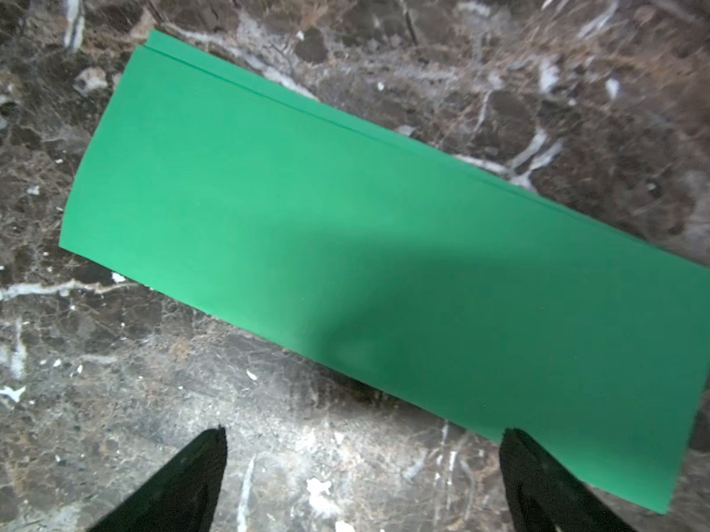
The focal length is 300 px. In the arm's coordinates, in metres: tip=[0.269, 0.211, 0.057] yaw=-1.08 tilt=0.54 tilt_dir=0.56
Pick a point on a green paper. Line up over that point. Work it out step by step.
Green paper: pixel (289, 217)
Going straight down, the gripper lands at: (364, 395)
Error right in the image ≈ -0.037 m
Error up in the image ≈ 0.079 m
Image right, in the arm's axes = (cos(yaw), sin(yaw)) = (cos(-1.08), sin(-1.08)) = (0.471, -0.882)
Image up, in the arm's axes = (-sin(yaw), cos(yaw)) = (0.882, 0.471)
Move = error right × image right + error up × image up = -0.037 × (0.471, -0.882) + 0.079 × (0.882, 0.471) = (0.052, 0.070) m
New position = tip + move = (0.269, 0.211) + (0.052, 0.070) = (0.321, 0.281) m
Length of the move = √(0.052² + 0.070²) = 0.087 m
Already lined up (within 0.02 m)? 0.087 ≥ 0.02, so no
